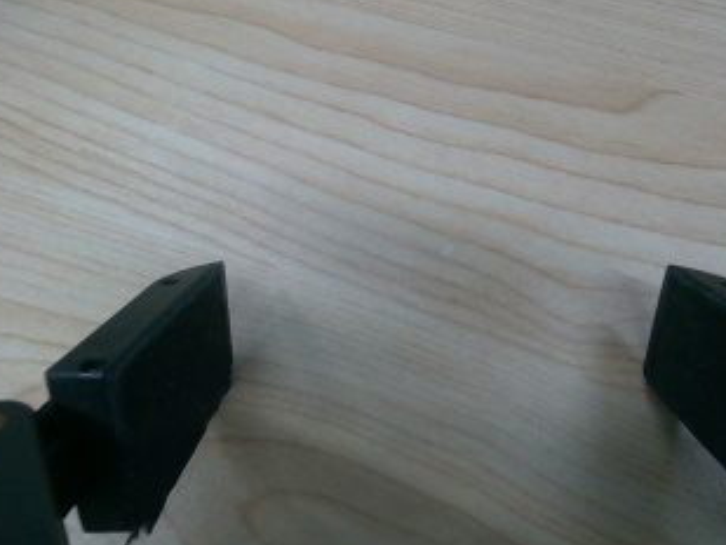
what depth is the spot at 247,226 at The range from the camera to the spot at 247,226 is 11.9cm.
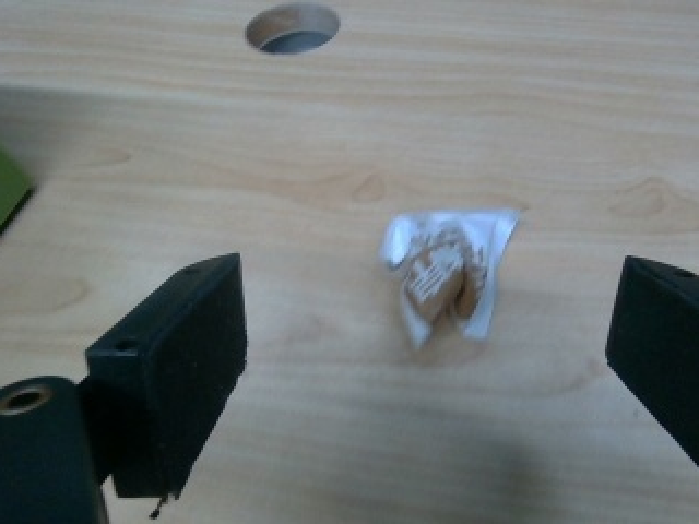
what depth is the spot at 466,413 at The range from the camera to the spot at 466,413 is 13.1cm.
